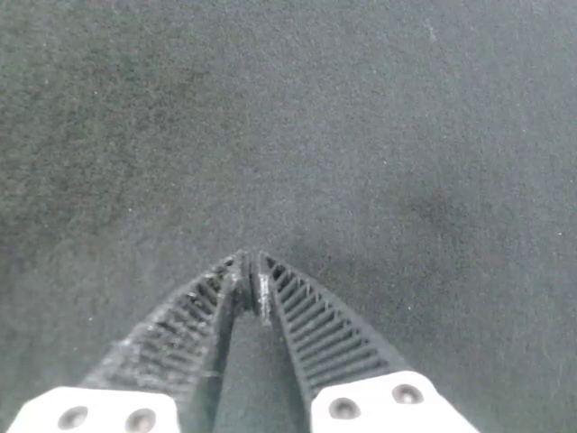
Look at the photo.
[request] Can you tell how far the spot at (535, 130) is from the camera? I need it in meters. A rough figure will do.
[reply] About 0.23 meters
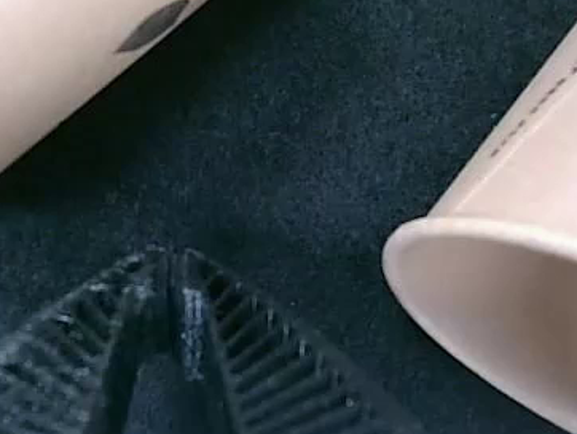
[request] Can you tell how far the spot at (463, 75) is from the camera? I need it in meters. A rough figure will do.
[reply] About 0.19 meters
